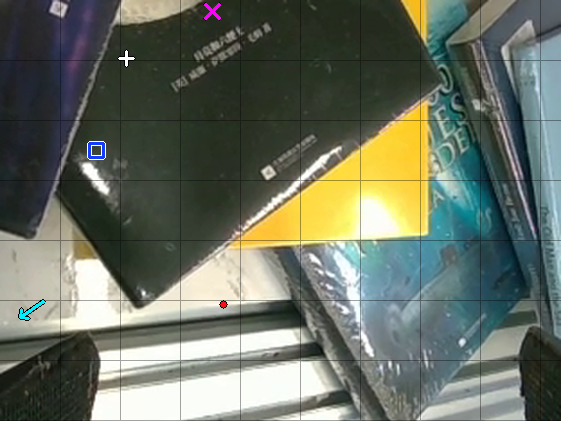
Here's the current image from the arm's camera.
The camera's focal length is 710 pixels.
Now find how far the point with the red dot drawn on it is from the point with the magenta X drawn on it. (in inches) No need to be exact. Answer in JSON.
{"answer_in": 6}
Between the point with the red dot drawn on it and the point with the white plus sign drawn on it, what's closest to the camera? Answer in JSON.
{"answer": "point with the white plus sign drawn on it"}
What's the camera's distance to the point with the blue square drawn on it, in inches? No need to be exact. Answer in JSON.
{"answer_in": 10}
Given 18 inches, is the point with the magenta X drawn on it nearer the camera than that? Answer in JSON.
{"answer": true}
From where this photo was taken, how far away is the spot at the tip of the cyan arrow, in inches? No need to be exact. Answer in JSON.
{"answer_in": 11}
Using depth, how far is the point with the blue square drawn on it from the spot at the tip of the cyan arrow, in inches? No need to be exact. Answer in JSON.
{"answer_in": 3}
